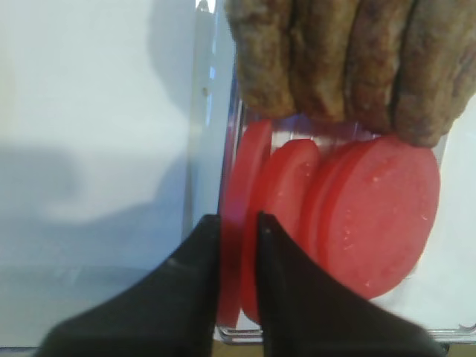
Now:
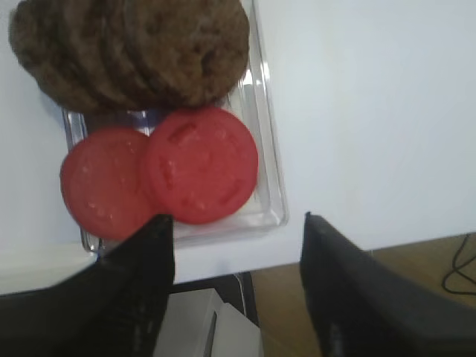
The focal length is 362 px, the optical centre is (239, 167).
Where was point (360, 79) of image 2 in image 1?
out of view
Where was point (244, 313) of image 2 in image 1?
hidden
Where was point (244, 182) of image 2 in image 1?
[413, 249]
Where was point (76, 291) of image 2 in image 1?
on the gripper
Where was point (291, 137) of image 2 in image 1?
[462, 192]
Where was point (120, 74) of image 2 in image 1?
[371, 75]
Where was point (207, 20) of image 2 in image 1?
out of view
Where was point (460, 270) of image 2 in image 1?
hidden
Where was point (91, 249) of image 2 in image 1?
hidden
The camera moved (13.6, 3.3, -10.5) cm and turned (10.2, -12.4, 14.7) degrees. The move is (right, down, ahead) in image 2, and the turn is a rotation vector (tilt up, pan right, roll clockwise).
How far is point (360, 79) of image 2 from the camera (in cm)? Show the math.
In image 1: out of view, so can't triangulate
Depth ≈ 28.3 cm
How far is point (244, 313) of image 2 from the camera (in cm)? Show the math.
In image 1: hidden, so can't triangulate
Depth ≈ 94.1 cm
